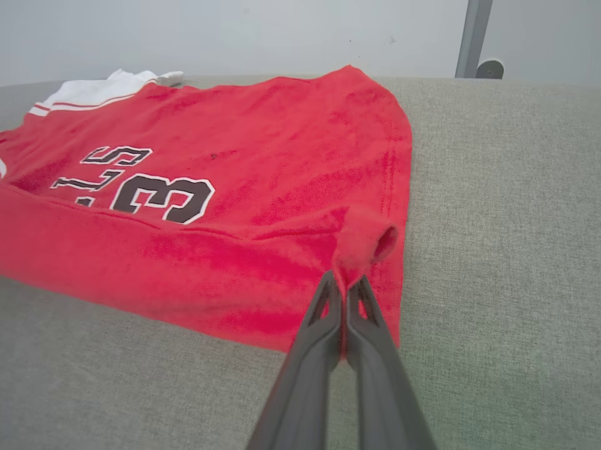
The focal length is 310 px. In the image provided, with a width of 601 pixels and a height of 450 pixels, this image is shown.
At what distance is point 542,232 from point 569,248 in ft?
0.059

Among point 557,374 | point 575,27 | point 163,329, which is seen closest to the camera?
point 557,374

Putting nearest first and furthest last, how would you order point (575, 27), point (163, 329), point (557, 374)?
point (557, 374) → point (163, 329) → point (575, 27)

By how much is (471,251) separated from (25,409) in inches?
11.65

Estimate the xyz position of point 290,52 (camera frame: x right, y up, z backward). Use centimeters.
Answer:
(-1.6, 28.4, -50.8)

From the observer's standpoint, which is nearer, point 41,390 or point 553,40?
point 41,390

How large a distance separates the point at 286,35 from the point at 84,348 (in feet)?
1.585

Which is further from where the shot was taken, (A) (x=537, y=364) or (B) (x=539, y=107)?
(B) (x=539, y=107)

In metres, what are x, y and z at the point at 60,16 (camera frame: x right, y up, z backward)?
(-0.419, 0.365, -0.565)

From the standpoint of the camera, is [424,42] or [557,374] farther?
[424,42]

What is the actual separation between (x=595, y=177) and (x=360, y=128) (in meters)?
0.181

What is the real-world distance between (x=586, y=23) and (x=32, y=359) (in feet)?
2.326

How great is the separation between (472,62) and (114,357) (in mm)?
565

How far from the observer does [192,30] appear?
0.524m

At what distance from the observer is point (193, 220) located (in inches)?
8.59

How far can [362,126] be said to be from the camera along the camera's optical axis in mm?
248

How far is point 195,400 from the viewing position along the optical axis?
180 millimetres

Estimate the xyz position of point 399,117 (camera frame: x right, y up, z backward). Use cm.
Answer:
(8.2, 9.0, -25.0)

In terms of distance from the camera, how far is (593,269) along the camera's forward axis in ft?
0.542

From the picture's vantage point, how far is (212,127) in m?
0.290

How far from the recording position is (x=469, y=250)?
186 millimetres

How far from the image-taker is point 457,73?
1.518 ft

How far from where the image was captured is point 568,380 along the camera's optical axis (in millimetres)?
140
